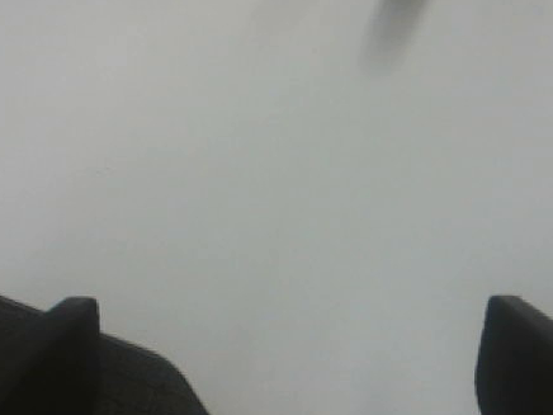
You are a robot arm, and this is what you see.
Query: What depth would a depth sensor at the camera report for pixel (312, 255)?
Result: 36.6 cm.
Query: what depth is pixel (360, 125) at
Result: 40.5 cm.
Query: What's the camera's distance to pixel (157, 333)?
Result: 34.9 cm.
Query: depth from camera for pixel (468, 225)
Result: 37.3 cm.
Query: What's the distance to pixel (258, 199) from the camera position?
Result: 38.2 cm.
